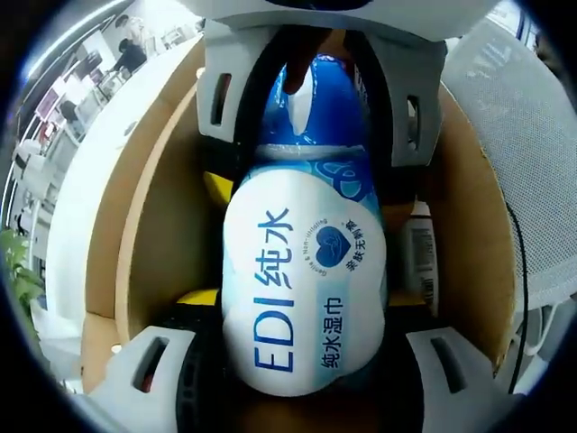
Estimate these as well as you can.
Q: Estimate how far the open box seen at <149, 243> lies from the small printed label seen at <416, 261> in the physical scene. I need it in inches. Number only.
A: 5.7
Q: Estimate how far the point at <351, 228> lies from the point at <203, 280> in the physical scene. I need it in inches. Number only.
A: 3.6
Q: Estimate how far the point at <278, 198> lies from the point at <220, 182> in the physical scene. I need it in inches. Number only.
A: 1.5
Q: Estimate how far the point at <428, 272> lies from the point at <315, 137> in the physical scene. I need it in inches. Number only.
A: 4.3
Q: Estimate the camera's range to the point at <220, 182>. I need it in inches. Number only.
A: 4.0
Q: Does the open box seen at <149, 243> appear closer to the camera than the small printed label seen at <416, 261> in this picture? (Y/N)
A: Y.
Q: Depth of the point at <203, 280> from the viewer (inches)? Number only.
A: 4.0
